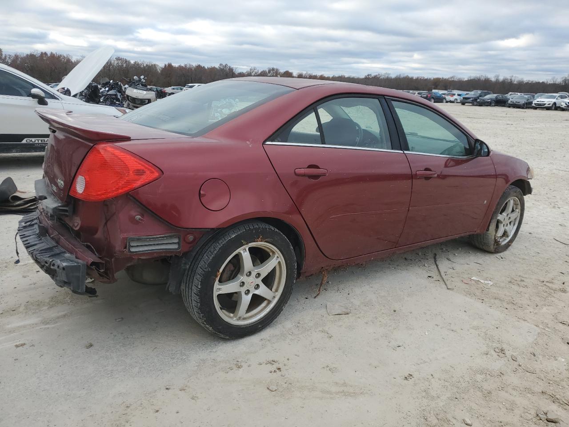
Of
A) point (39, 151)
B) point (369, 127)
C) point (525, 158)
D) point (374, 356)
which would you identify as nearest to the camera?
point (374, 356)

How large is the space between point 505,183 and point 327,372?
2.96 metres

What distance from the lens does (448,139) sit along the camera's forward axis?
4.04m

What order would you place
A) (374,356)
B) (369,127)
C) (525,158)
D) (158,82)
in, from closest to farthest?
(374,356) < (369,127) < (525,158) < (158,82)

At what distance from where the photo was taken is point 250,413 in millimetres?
2250

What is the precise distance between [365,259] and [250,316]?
1083 mm

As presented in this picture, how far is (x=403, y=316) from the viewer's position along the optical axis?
3.33 metres

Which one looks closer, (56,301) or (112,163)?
(112,163)

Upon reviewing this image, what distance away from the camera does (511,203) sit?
4773 mm

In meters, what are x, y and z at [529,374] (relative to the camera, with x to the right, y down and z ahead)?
(1.45, 0.95, 2.71)

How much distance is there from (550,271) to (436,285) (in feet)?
4.38

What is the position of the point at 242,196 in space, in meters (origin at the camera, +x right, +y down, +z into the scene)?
(-0.24, -0.10, 2.62)

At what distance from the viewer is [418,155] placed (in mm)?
3646

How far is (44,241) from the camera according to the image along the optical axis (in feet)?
8.79

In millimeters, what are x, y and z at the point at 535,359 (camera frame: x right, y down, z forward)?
(1579, 915, 2883)

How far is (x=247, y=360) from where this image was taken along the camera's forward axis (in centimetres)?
268

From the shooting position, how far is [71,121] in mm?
2713

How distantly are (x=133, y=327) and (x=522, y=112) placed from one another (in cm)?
3918

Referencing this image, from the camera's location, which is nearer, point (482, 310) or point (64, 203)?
point (64, 203)

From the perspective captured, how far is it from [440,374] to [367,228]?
1142mm

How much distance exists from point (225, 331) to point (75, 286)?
2.92ft

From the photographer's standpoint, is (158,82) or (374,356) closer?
(374,356)

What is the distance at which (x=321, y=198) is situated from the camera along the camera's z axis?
9.89 feet
